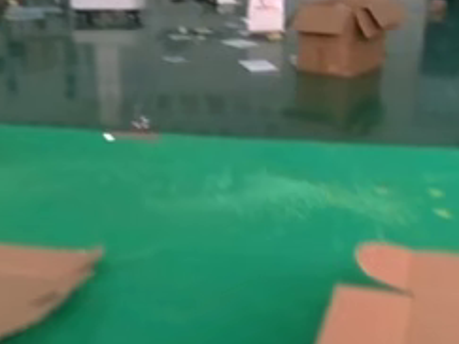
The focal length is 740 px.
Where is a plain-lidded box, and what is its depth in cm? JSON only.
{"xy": [342, 29], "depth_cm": 448.6}
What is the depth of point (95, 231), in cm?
73.4
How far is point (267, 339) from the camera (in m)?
0.55
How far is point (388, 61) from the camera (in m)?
5.14
